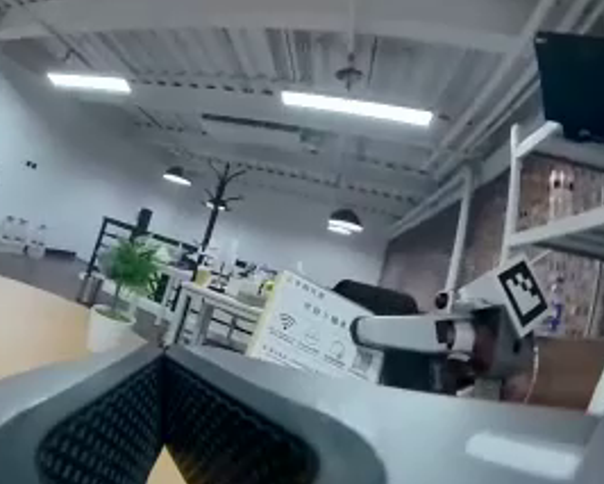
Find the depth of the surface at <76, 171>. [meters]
Somewhere near 4.395 m.
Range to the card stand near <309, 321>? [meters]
It's 0.293 m away.
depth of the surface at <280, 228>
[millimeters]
Around 5235 mm.
